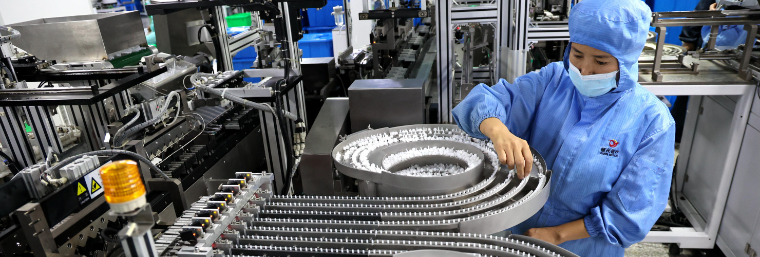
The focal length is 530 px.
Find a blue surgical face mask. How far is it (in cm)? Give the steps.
Pixel: (592, 82)
Edges: (570, 77), (616, 87)
Apparent size = √((616 - 570)² + (87 - 77)²) = 47 px
Physical size ≈ 12.9 cm
Distance from the camera = focal length × physical size / apparent size = 530 × 12.9 / 47 = 145.5 cm
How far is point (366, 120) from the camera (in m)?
1.941
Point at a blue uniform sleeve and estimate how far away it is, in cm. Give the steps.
Pixel: (637, 192)
Edges: (608, 241), (673, 125)
Apparent size = √((673 - 608)² + (241 - 125)²) = 133 px
Physical size ≈ 36.8 cm
Distance from the camera = focal length × physical size / apparent size = 530 × 36.8 / 133 = 146.6 cm
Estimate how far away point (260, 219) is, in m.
1.270
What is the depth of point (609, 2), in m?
1.374
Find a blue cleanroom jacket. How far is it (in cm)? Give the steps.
Pixel: (726, 36)
Edges: (702, 36), (746, 36)
Apparent size = 746 - 702 = 44 px
Physical size ≈ 25.0 cm
Distance from the camera = focal length × physical size / apparent size = 530 × 25.0 / 44 = 301.1 cm
